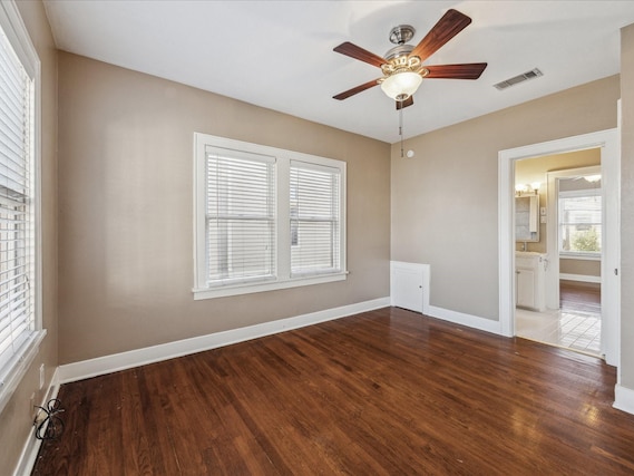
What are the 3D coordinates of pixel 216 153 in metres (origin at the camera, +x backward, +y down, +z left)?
(-3.06, -0.92, 1.10)

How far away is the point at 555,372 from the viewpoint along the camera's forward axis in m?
2.66

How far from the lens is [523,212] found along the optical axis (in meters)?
5.70

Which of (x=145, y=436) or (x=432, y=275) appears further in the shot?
(x=432, y=275)

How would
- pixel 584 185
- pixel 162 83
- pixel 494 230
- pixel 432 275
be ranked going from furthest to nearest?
1. pixel 584 185
2. pixel 432 275
3. pixel 494 230
4. pixel 162 83

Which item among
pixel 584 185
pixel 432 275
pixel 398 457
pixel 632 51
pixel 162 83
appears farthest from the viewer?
pixel 584 185

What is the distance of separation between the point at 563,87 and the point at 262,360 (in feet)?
13.6

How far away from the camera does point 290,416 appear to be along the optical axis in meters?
2.01

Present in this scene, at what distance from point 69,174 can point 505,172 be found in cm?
452

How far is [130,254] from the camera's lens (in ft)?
8.57

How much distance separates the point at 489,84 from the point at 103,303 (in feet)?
14.0

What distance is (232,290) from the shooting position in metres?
3.20

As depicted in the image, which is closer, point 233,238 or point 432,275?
point 233,238

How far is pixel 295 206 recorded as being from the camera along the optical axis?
3.74m

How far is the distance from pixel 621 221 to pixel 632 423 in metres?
1.41

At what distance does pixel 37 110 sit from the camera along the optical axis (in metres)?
1.72

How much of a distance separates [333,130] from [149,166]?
249 centimetres

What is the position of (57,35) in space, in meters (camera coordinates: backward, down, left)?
(-2.14, -1.57, 2.01)

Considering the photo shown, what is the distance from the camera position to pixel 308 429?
6.16 feet

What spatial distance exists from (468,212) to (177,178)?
3607 millimetres

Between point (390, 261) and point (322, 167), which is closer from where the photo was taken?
point (322, 167)

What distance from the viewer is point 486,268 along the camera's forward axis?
3709 millimetres

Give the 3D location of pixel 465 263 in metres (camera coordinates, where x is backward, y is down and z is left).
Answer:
(-3.92, 0.35, -2.01)
